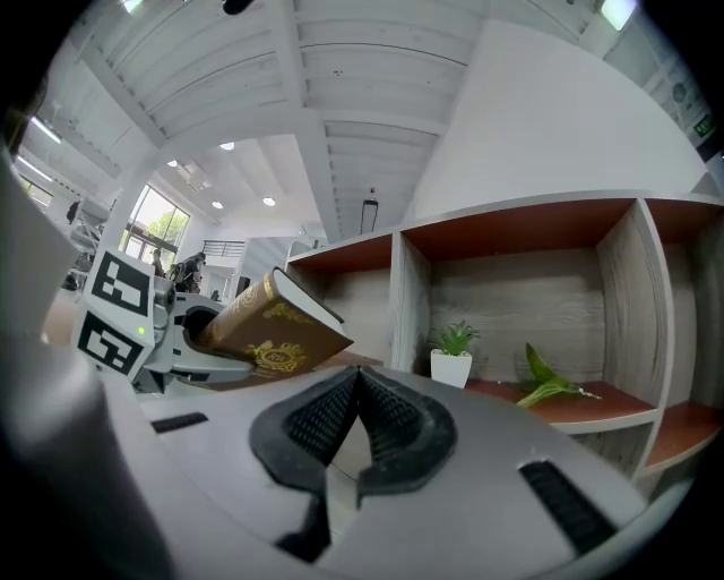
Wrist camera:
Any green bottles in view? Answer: no
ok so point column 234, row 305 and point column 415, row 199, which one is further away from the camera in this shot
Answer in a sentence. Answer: Comparing how far point column 234, row 305 and point column 415, row 199 are from the camera, the farther is point column 415, row 199.
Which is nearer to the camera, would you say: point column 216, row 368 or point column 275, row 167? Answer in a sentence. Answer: Comparing point column 216, row 368 with point column 275, row 167, the nearer to the camera is point column 216, row 368.
